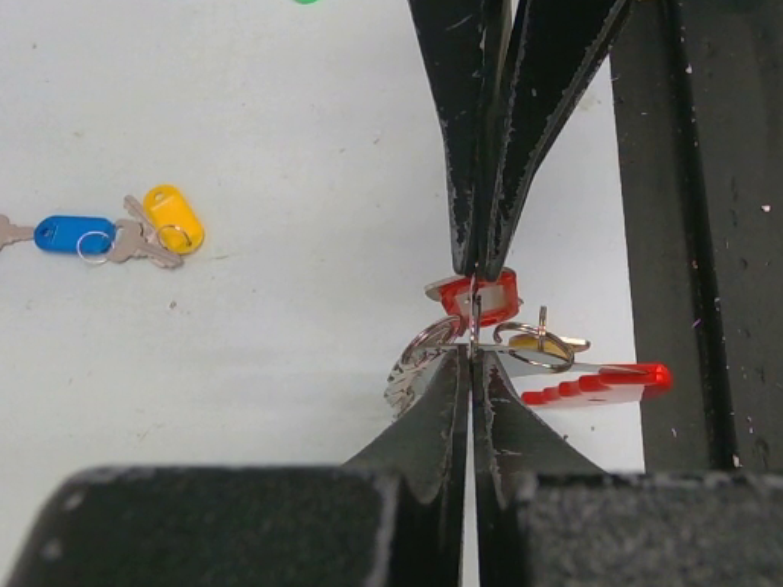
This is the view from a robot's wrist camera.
**Would the yellow-tagged key at [178, 227] be narrow enough for fingers opened to 4 centimetres?**
Yes

**If we moved the yellow-tagged key at [178, 227] instead of the camera, which way sideways would it need to go to be horizontally centred in the photo?**
Right

**Horizontal centring check: should the blue-tagged key at [73, 235] move left or right, with the camera held still?**
Right

